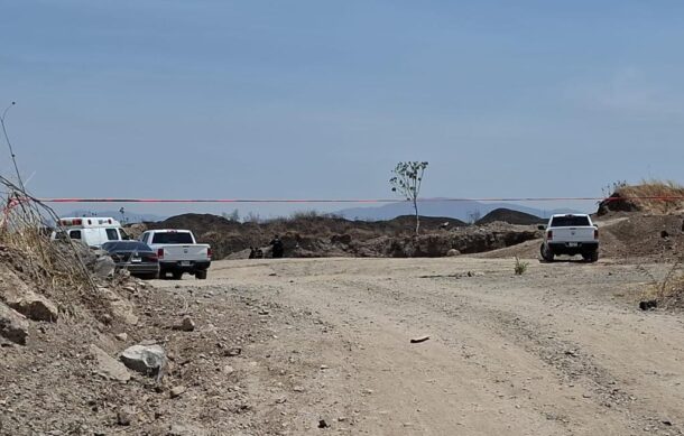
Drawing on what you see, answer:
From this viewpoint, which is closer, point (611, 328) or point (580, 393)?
point (580, 393)

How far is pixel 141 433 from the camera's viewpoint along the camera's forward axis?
661 cm

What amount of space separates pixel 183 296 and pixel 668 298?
24.9 ft

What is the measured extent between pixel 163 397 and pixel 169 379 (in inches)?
22.5

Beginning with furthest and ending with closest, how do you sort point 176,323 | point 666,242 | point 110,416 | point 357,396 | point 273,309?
point 666,242 > point 273,309 > point 176,323 > point 357,396 > point 110,416

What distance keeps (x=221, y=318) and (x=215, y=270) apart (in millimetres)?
25012

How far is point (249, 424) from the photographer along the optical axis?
7.22 metres

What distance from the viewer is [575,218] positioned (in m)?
31.3

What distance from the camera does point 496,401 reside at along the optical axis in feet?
26.3

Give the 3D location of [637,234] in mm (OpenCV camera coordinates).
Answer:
(12493, 711, 38969)

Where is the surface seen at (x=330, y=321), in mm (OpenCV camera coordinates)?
(-149, 1302, 11633)

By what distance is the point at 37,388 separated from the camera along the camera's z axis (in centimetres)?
666

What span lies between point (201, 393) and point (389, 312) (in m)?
5.40

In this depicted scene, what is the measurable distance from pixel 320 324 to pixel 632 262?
19704 mm

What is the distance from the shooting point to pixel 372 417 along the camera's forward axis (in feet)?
24.6

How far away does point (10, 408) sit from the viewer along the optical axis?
247 inches

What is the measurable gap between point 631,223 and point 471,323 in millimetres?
30755

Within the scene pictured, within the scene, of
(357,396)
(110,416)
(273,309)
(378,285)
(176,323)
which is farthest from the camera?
(378,285)

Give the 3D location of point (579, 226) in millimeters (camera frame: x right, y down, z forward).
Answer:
(7897, 299, 30688)

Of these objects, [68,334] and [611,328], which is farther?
[611,328]

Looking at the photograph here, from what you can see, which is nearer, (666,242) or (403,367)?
(403,367)

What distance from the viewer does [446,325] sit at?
38.0ft

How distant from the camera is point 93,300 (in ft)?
30.2
